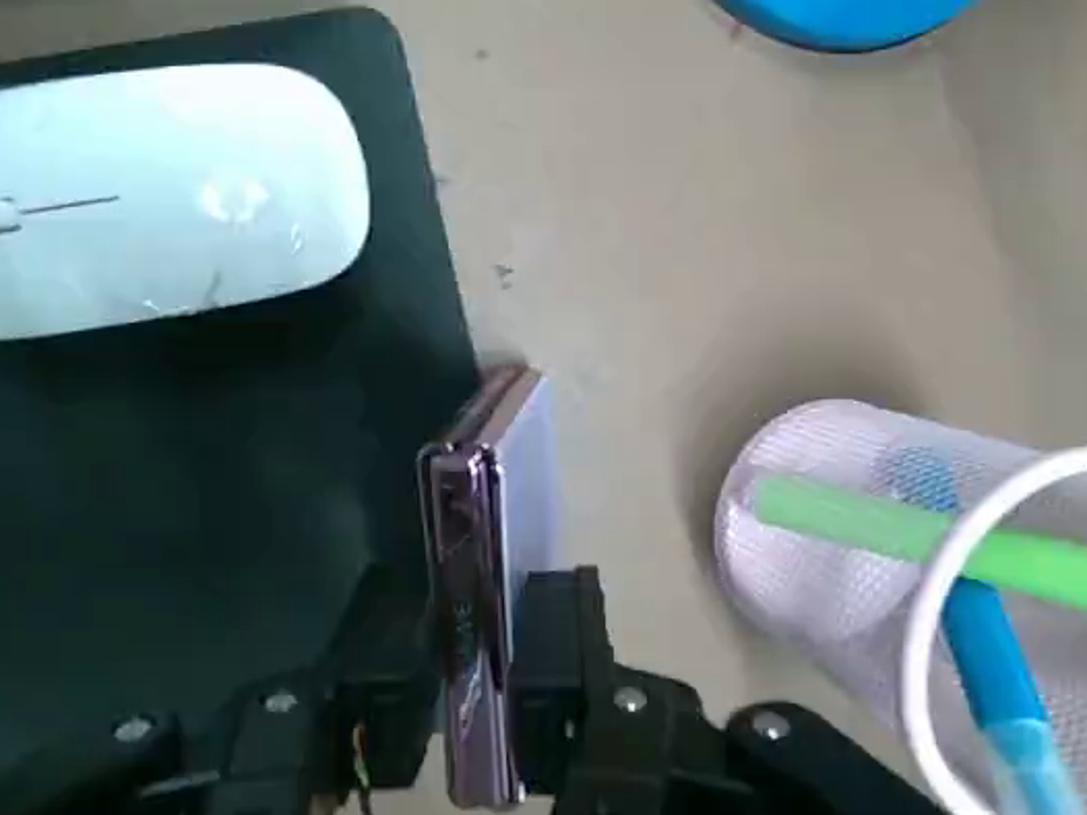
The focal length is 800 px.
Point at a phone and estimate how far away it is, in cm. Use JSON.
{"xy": [488, 472], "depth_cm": 13.0}
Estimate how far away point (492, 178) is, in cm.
22.6
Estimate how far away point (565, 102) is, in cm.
22.9
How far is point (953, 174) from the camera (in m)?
0.258
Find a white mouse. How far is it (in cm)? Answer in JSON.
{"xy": [131, 197], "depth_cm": 18.4}
